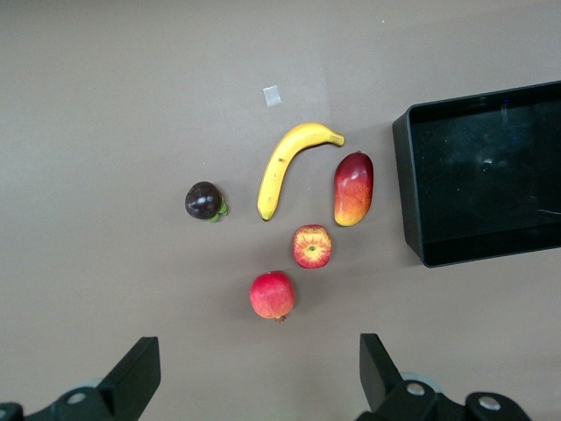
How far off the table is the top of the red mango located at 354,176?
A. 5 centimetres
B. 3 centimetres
A. 5 centimetres
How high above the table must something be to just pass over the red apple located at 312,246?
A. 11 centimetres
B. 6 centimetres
B. 6 centimetres
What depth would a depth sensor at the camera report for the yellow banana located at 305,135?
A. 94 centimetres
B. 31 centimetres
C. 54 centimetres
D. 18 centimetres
C. 54 centimetres
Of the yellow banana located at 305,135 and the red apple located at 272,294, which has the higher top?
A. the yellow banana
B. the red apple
B. the red apple
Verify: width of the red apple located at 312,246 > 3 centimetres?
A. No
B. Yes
B. Yes
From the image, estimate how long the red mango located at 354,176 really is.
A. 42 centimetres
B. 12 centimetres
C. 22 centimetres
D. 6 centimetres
B. 12 centimetres
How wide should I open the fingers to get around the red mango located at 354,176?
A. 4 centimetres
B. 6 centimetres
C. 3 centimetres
B. 6 centimetres
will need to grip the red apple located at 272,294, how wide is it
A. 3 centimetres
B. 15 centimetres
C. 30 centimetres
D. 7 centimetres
D. 7 centimetres
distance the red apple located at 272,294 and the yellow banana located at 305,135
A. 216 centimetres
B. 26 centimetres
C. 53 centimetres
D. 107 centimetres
B. 26 centimetres
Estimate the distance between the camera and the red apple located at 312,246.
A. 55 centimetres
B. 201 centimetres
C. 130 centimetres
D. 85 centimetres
A. 55 centimetres
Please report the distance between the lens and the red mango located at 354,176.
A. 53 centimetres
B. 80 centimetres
A. 53 centimetres
